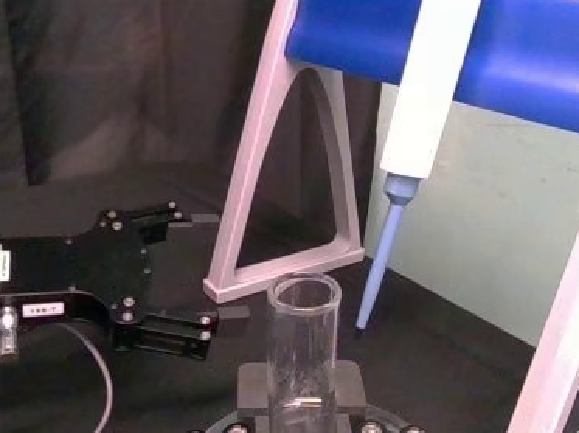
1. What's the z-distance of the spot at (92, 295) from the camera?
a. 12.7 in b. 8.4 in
a.
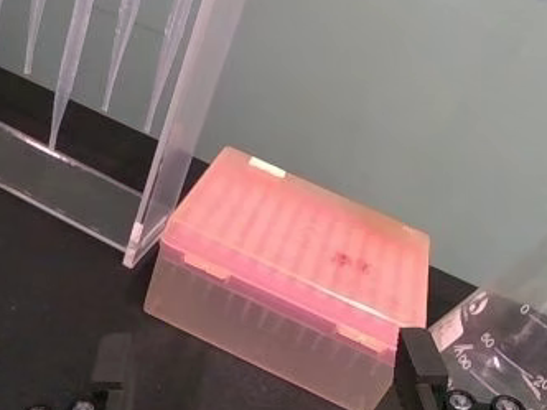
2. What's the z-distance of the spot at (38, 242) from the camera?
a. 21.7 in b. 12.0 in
b.
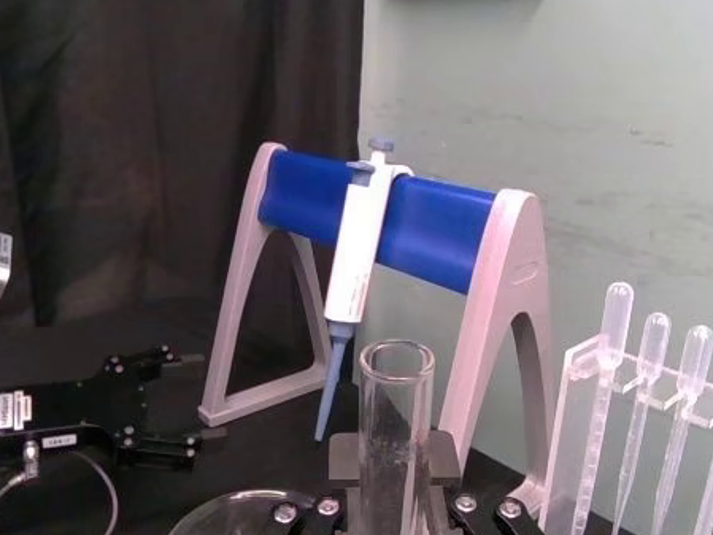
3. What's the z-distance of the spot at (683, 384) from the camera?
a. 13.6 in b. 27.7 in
a.
